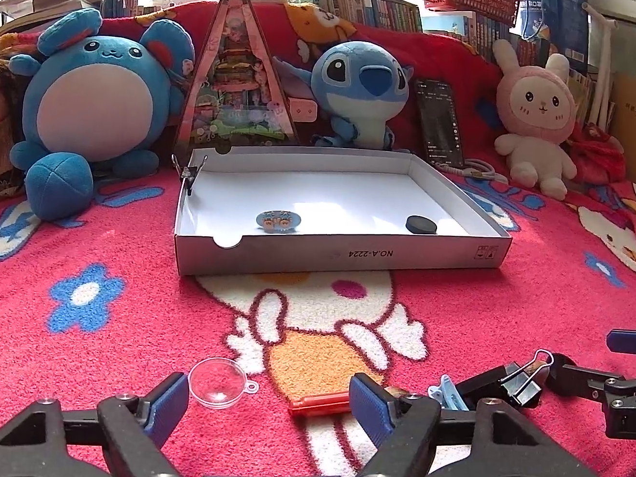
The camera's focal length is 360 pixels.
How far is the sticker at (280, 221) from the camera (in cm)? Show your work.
Real size ≈ 4.0 cm
Edges: (256, 221), (300, 221)
Size in pixels = 300 - 256 = 44 px
Depth = focal length × real size / size in pixels = 360 × 4.0 / 44 = 32.7 cm
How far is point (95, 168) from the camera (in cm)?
42.1
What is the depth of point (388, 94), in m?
0.429
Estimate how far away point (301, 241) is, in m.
0.260
